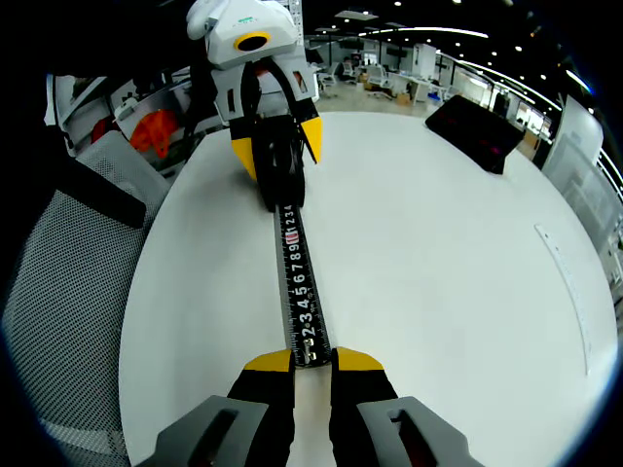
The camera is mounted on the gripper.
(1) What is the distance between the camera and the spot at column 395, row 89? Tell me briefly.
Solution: Around 271.2 centimetres.
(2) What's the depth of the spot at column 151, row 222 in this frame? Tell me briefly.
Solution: Around 23.5 centimetres.
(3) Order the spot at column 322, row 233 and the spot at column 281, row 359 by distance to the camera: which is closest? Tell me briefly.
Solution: The spot at column 281, row 359 is the nearer one.
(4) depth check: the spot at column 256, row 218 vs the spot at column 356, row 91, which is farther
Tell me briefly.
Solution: That's the spot at column 356, row 91.
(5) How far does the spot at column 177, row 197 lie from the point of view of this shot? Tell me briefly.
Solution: The camera is 25.7 centimetres from the spot at column 177, row 197.
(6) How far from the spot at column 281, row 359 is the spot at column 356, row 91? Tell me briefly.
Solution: About 436.0 centimetres apart.
